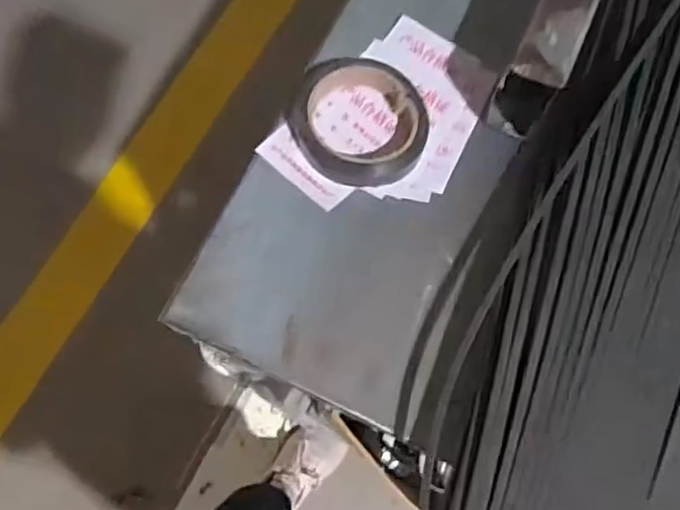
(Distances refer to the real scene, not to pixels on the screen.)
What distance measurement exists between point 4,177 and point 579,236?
1.437 m

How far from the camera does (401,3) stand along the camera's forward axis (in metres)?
0.543

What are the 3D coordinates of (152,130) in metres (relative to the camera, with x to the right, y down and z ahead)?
(-0.437, -0.291, 1.452)

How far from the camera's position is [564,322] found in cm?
38.2

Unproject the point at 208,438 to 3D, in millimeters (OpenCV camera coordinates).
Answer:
(-270, 377, 1274)

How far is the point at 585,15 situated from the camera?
42.7cm

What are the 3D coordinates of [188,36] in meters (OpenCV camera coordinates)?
(-0.408, -0.587, 1.672)

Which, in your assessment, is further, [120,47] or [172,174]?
[120,47]

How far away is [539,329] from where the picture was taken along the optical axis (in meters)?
0.382

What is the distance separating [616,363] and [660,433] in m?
0.045

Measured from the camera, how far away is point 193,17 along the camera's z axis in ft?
5.465

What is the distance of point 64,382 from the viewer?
131.6 cm

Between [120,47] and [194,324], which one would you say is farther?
[120,47]

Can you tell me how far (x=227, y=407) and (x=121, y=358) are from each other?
259mm

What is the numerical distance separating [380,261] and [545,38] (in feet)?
0.622

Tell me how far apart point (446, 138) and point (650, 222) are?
0.518 ft

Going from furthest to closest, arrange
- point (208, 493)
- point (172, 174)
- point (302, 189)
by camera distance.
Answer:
point (172, 174), point (208, 493), point (302, 189)

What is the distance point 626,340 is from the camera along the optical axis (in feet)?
1.236

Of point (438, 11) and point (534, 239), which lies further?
point (438, 11)

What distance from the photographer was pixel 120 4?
1.580m

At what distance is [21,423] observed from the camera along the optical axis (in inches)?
50.62

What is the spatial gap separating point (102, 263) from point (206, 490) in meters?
0.541

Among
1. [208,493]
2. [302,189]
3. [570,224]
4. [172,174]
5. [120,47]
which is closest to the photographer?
[570,224]
